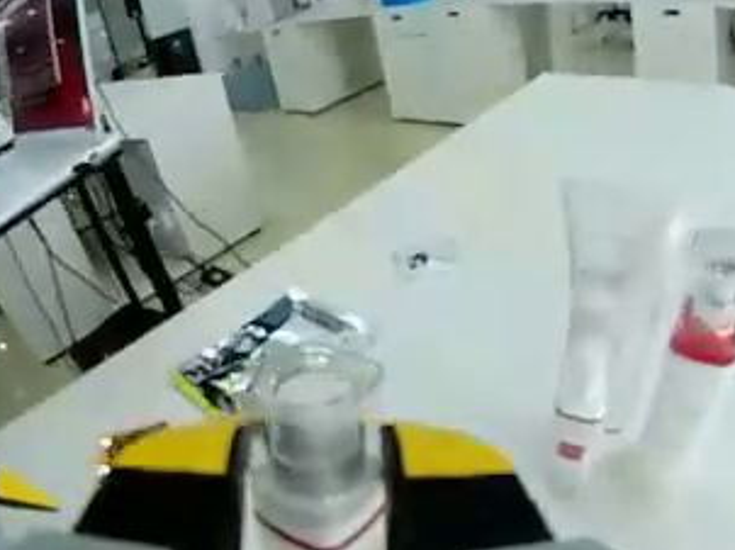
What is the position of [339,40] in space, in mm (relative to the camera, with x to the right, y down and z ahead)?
(-197, -1862, 3761)

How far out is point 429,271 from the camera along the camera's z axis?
50.9 cm

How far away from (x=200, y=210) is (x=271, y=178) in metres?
0.91

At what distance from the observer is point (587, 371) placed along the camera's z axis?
0.23 metres

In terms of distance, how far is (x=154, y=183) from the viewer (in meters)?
1.98

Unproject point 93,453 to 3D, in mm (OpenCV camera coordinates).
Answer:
(-223, 160, 369)

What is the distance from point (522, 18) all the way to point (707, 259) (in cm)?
302.1

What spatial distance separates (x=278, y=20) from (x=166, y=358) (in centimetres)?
392.7

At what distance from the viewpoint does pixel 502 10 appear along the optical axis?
8.268ft

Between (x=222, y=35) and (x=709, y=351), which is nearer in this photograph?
(x=709, y=351)

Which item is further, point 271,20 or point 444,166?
point 271,20

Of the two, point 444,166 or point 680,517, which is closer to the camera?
point 680,517

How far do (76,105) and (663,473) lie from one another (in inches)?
25.66

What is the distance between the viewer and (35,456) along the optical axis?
0.37 meters

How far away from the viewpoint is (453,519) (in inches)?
2.99

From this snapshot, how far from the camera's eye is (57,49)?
482mm

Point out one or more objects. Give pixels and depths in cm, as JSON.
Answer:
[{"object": "white tube", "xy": [597, 295], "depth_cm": 22.9}, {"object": "red-collared white bottle", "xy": [694, 346], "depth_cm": 19.6}]

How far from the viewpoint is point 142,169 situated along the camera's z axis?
6.432 ft
